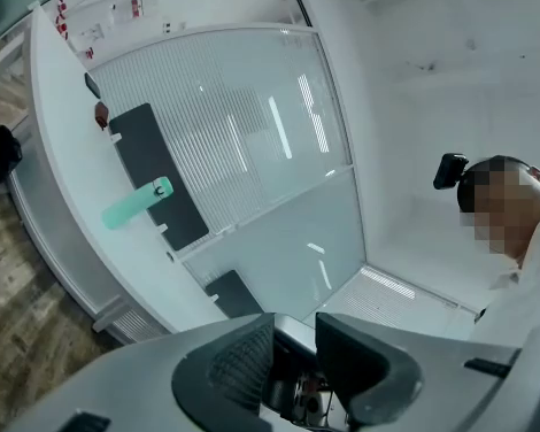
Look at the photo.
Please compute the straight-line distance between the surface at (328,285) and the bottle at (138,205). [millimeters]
1766 millimeters

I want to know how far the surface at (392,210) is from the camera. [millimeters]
1708 millimeters

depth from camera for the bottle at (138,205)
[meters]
0.456 meters

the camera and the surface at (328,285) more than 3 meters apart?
no

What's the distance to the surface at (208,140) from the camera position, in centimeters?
99.0 centimeters

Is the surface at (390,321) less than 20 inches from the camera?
no

